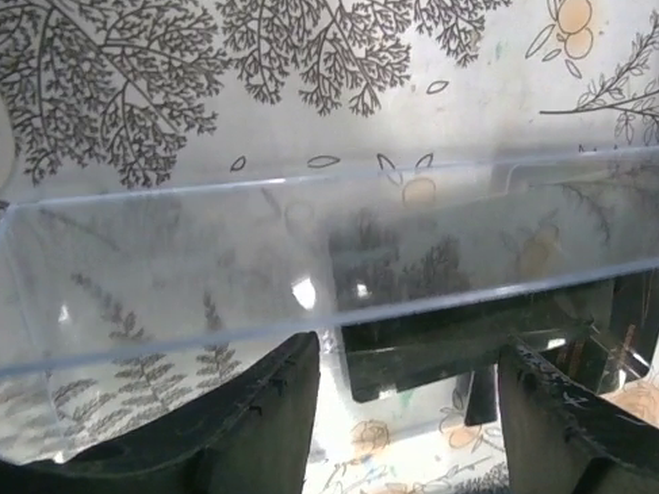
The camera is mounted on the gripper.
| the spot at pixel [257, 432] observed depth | 90 millimeters |
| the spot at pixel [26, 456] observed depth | 151 millimeters |
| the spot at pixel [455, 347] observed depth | 170 millimeters |
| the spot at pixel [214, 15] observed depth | 122 millimeters |
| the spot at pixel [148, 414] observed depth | 155 millimeters |
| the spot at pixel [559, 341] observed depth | 184 millimeters |
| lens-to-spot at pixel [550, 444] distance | 82 millimeters |
